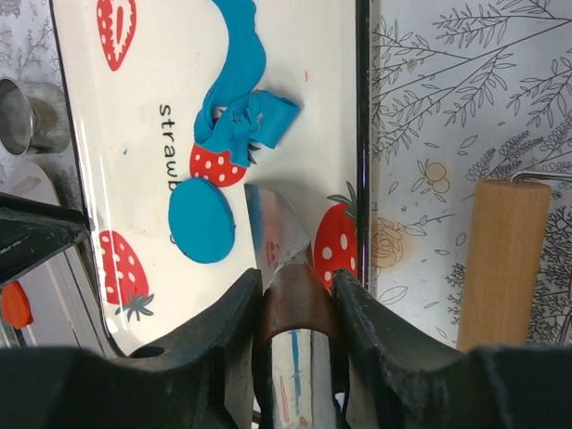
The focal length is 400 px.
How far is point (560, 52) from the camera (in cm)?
17.1
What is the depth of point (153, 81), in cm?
29.4
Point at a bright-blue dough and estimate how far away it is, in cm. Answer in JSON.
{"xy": [199, 211], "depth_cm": 29.4}
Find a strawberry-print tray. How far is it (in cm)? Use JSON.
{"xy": [141, 46], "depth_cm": 29.3}
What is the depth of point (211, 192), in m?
0.283
